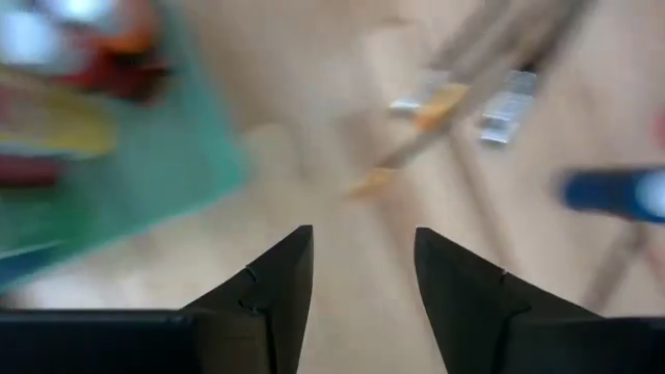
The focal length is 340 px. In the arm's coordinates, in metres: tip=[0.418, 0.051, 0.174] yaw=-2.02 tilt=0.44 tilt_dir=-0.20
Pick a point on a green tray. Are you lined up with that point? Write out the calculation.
Green tray: at (174, 166)
Where the gripper would land: (372, 229)
Offset right in the picture ~ -0.164 m
Offset up in the picture ~ 0.052 m
Picture right, in the arm's axes = (cos(yaw), sin(yaw)) = (cos(-2.02), sin(-2.02)) = (-0.434, -0.901)
Picture up, in the arm's axes = (-sin(yaw), cos(yaw)) = (0.901, -0.434)
Move = offset right * picture right + offset up * picture up = -0.164 * (-0.434, -0.901) + 0.052 * (0.901, -0.434) = (0.118, 0.125) m
Target = tip + move = (0.418, 0.051) + (0.118, 0.125) = (0.536, 0.176) m
Distance to move = sqrt(0.118**2 + 0.125**2) = 0.172 m
Lined up (within 0.02 m)? 0.172 >= 0.02, so no
